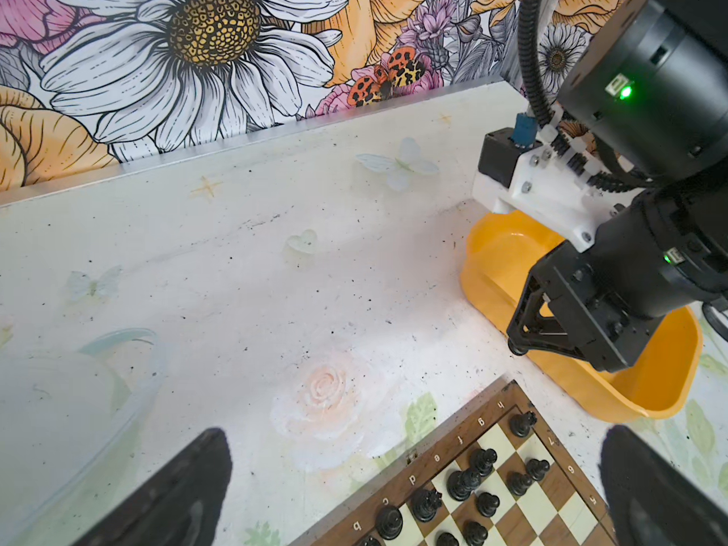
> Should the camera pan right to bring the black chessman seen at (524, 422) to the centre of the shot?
Yes.
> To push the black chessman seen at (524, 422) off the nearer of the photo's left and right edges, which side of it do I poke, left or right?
Left.
